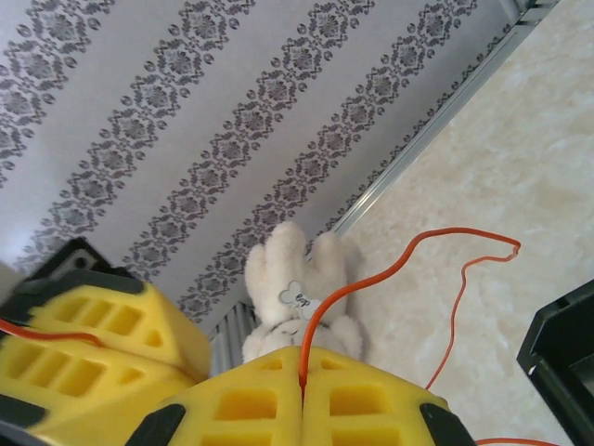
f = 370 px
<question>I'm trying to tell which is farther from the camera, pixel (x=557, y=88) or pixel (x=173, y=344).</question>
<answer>Pixel (x=557, y=88) is farther.</answer>
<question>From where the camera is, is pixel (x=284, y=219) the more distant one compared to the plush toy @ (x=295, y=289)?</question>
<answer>yes</answer>
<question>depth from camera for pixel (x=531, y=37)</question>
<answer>503 mm.</answer>
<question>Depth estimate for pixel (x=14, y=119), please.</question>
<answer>It's roughly 494 mm from the lens.</answer>
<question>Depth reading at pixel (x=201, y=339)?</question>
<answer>About 126 mm from the camera.</answer>
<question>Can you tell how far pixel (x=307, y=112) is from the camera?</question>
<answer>Looks like 595 mm.</answer>
